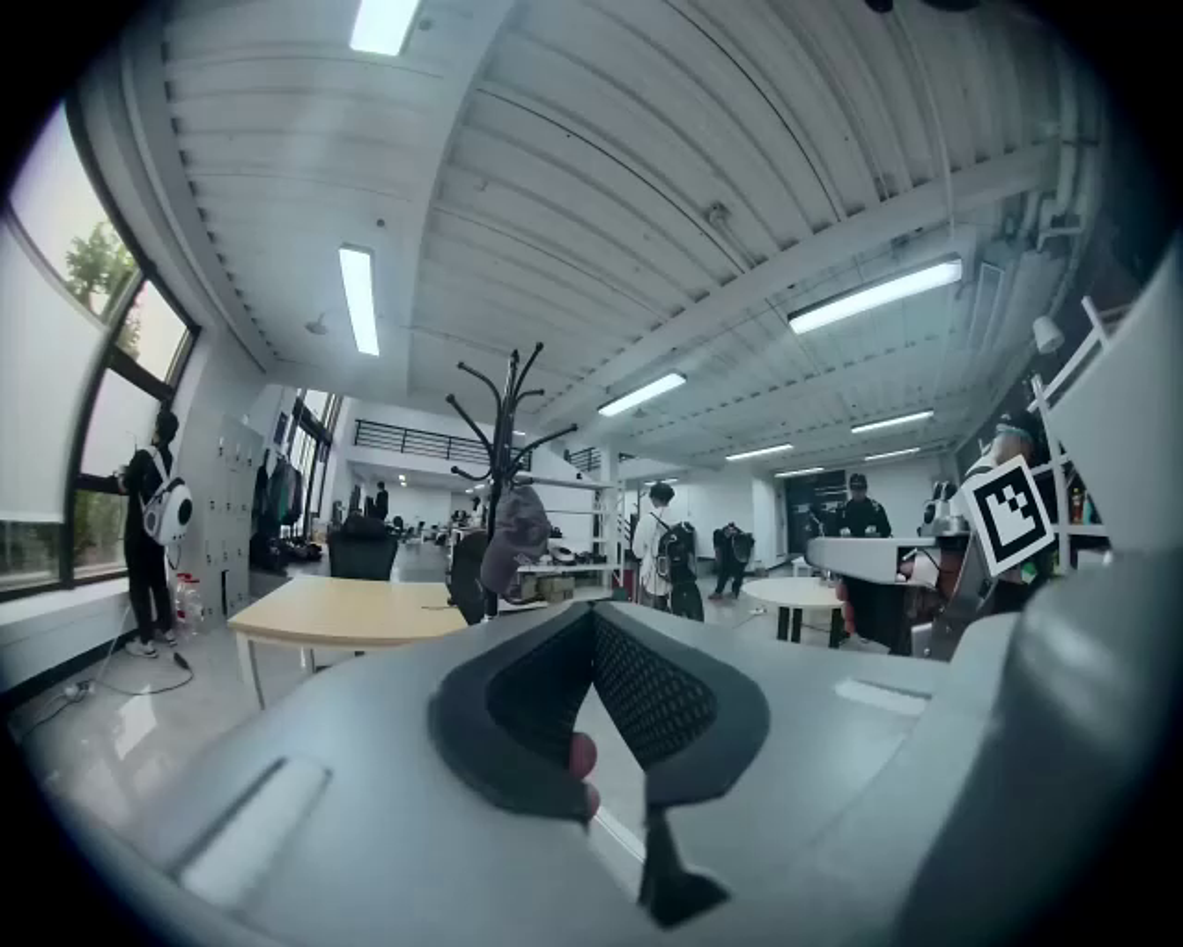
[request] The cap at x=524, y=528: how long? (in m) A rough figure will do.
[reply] 0.26m, roughly.
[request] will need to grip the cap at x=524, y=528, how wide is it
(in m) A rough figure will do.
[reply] That'd be about 0.13m.
